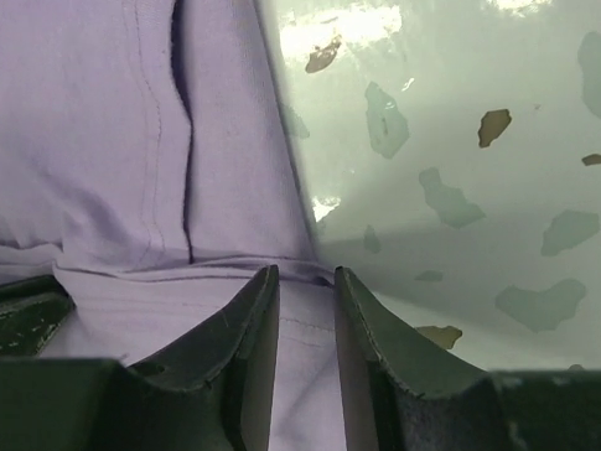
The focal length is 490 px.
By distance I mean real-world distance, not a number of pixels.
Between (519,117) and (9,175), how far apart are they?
7.90 inches

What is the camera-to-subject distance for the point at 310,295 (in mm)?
156

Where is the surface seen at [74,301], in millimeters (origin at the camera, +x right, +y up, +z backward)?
(-100, -34, -217)

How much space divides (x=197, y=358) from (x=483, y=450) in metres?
0.052

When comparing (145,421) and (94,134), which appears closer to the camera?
(145,421)

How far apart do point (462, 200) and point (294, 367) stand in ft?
0.274

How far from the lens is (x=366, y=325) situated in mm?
96

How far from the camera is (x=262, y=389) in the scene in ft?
0.368

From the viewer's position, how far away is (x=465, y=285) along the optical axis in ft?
0.440

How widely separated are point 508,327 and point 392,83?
73 millimetres

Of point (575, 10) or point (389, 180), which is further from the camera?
point (389, 180)

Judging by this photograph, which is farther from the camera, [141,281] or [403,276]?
[141,281]

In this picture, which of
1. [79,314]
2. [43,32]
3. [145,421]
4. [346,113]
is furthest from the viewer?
[79,314]

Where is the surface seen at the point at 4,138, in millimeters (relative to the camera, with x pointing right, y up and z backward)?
(-122, 36, -201)

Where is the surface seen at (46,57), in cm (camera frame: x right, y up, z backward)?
(-9.0, 5.9, -17.1)

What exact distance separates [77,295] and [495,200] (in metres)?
0.176

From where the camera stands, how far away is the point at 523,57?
0.105m

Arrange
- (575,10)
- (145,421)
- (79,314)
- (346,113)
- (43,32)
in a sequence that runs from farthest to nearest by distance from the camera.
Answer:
(79,314) > (43,32) > (346,113) > (575,10) > (145,421)

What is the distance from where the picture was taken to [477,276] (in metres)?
0.131

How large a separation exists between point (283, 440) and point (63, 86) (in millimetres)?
154

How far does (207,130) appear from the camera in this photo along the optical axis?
0.150 m

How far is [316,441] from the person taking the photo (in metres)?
0.180

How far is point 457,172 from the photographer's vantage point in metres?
0.123
